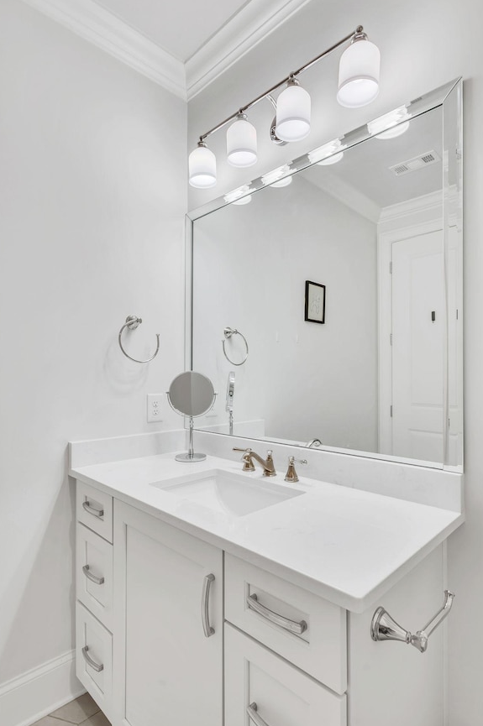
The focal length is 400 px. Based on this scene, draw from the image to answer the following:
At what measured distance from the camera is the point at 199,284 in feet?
6.41

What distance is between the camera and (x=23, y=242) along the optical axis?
1.47 meters

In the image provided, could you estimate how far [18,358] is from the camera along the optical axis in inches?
56.9

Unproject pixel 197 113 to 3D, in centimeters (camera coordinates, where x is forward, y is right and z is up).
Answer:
(198, -21, 119)

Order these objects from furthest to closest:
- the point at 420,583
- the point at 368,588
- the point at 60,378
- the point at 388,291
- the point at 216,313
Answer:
the point at 216,313
the point at 60,378
the point at 388,291
the point at 420,583
the point at 368,588

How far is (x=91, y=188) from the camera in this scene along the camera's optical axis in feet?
5.48

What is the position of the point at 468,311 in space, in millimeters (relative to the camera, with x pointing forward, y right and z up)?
(1100, 615, 138)

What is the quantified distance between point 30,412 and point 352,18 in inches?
68.2

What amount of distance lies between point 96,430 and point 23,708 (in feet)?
3.24

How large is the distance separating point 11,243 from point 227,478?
1145mm

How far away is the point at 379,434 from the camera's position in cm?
127

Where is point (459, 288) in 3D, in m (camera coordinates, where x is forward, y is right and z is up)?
(1.11, 0.59, 0.20)

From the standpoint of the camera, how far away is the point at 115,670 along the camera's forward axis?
125 cm

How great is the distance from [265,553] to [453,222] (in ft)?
3.22

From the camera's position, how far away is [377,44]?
1292 mm

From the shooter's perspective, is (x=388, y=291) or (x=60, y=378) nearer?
(x=388, y=291)

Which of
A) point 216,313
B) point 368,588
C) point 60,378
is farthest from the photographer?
point 216,313

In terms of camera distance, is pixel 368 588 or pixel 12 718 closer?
pixel 368 588

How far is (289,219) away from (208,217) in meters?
0.50

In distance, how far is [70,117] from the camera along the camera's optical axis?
162 cm

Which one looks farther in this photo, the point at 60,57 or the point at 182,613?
the point at 60,57

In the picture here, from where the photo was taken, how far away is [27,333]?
4.83 feet

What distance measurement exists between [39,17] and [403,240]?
1.57 m
